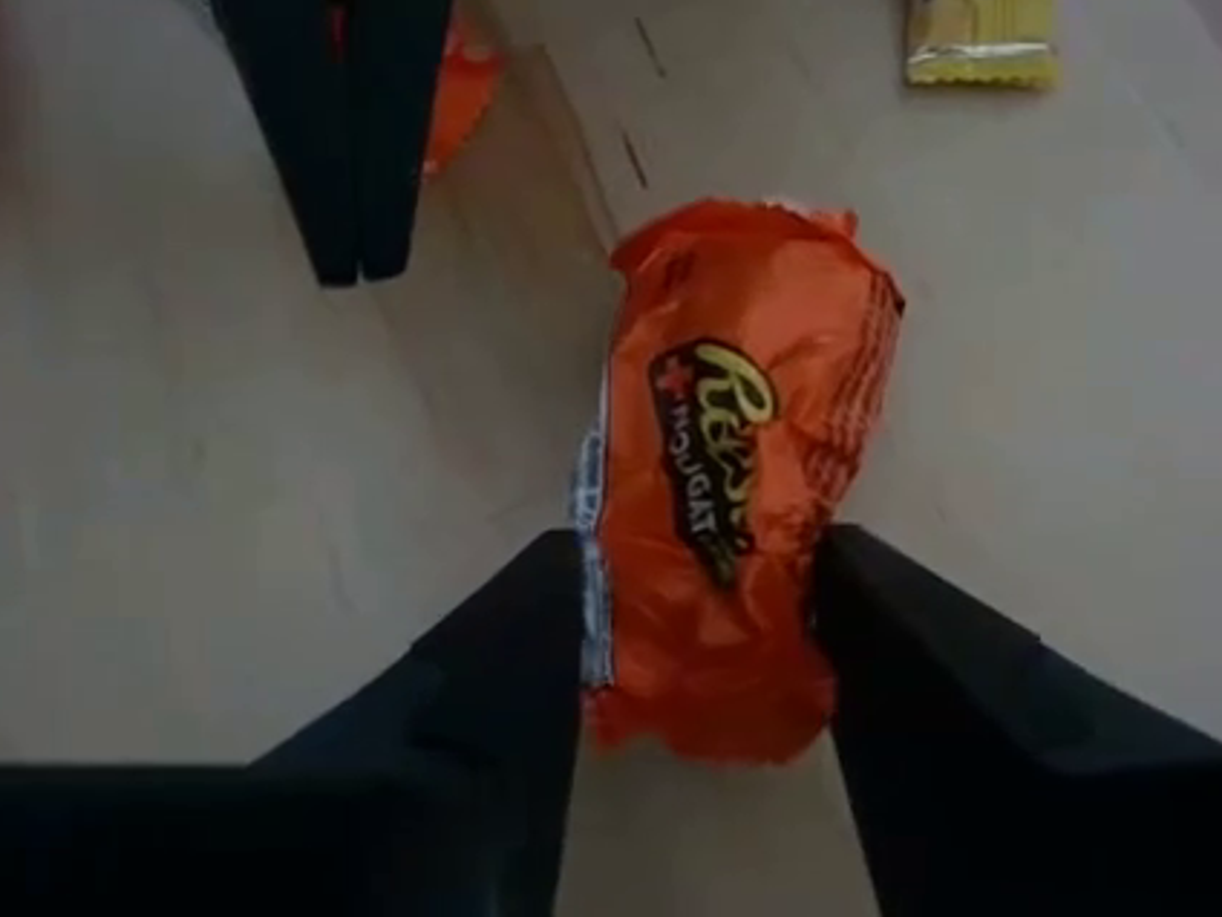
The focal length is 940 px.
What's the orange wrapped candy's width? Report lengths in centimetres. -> 3
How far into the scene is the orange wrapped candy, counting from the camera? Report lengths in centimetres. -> 11
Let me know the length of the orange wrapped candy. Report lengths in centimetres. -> 7
